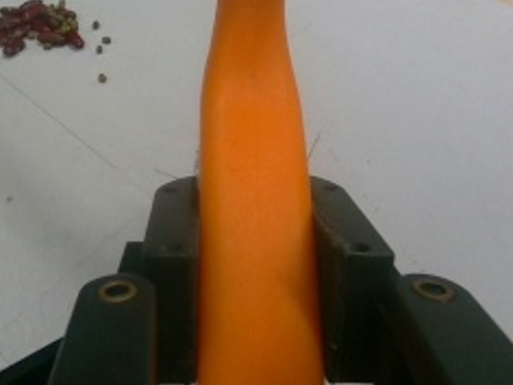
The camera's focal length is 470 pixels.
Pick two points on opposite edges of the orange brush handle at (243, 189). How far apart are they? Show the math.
Physical span ≈ 2.1 cm
Edges: (201, 189), (307, 189)
Span in pixels = 307 − 201 = 106 px
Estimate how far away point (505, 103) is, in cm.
28.1
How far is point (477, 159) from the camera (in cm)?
25.4
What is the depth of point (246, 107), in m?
0.11
